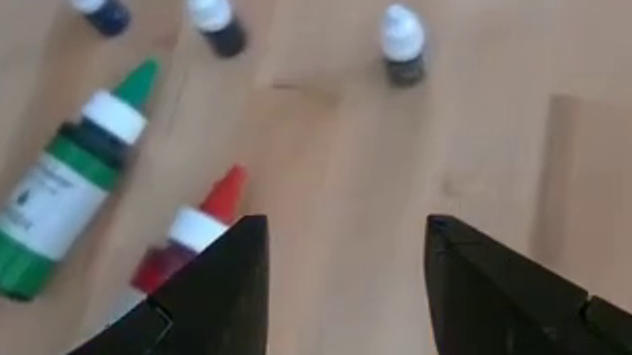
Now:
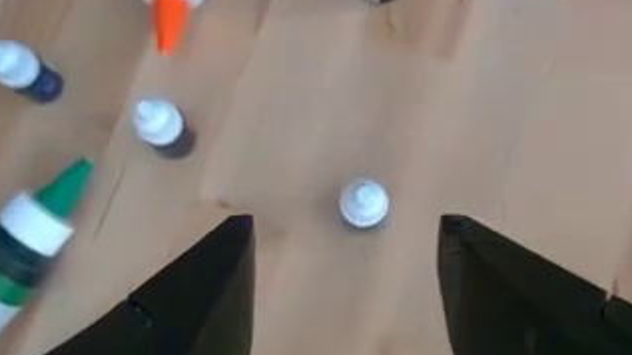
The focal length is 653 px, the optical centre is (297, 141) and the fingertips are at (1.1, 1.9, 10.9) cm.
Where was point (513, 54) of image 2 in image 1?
out of view
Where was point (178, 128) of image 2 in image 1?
[227, 10]
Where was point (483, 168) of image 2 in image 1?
[515, 14]
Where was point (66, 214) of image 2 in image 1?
[140, 104]
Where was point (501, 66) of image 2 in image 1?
out of view
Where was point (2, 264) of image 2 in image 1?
[87, 143]
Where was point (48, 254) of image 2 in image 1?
[129, 141]
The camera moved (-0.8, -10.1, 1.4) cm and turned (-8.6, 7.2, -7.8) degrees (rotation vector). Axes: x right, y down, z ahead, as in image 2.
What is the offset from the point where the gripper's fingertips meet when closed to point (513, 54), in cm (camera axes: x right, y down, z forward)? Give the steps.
In image 1: out of view, so can't triangulate
Estimated depth ≈ 28.6 cm
Right of the camera = (x - centre x) * depth / focal length = (513 - 297) * 28.6 / 653 = 9.5 cm
Down from the camera = (y - centre y) * depth / focal length = (54 - 141) * 28.6 / 653 = -3.8 cm
From the fingertips = (right, down, depth) - fingertips = (9.5, -3.8, 28.6) - (1.1, 1.9, 10.9) = (8.4, -5.7, 17.7) cm
Would closing now pinch that exact spot? no
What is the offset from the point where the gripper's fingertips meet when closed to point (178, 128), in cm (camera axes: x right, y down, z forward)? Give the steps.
In image 1: (227, 10)
Lens distortion: small
With the camera's turn undone = (227, 10) rotated by (8.6, -7.2, 7.8) degrees = (164, -114)
Disparity in y = -114 - 128 = -242 px
Pixels from centre = -114 - 141 = -255 px
Depth = (focal length * move down - pixels from centre * move ahead) / disparity = (653 * (-10.1) - (-255) * 1.4) / (-242) = (-6595.3 - (-357)) / (-242) = -6238.3 / (-242) = 25.8 cm
Right of the camera = (x - centre x) * depth / focal length = (178 - 297) * 25.8 / 653 = -4.7 cm
Down from the camera = (y - centre y) * depth / focal length = (128 - 141) * 25.8 / 653 = -0.5 cm
From the fingertips = (right, down, depth) - fingertips = (-4.7, -0.5, 25.8) - (1.1, 1.9, 10.9) = (-5.8, -2.4, 14.9) cm
Would closing now pinch that exact spot? no
